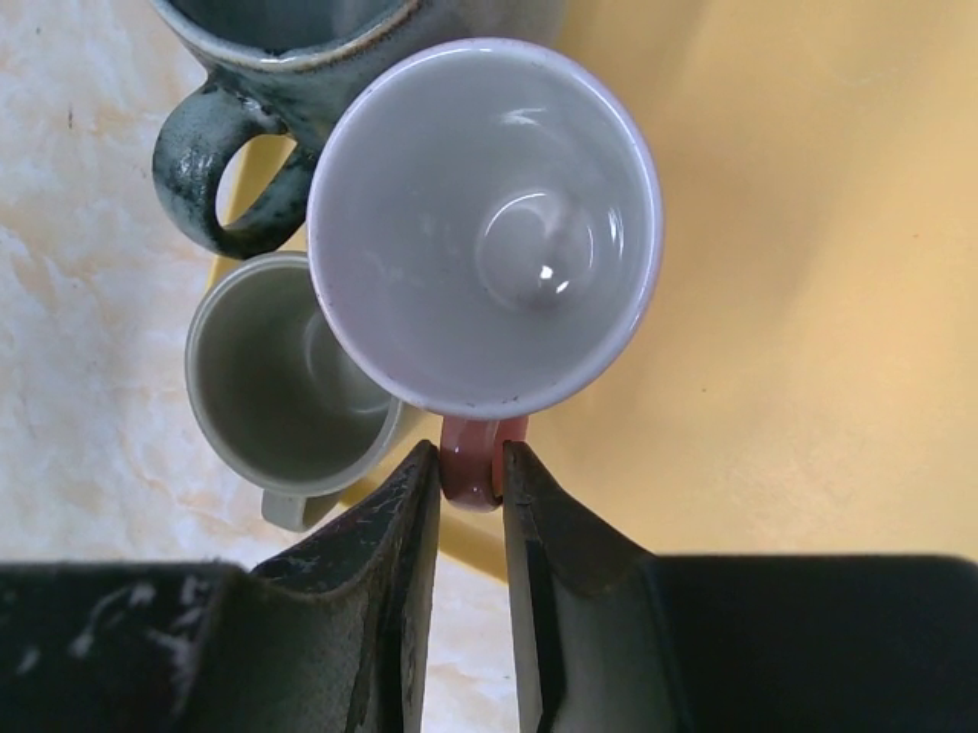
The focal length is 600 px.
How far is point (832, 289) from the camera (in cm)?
17.7
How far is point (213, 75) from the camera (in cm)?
12.9
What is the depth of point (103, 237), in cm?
23.2
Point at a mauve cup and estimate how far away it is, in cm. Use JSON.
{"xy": [483, 214], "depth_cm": 13.2}
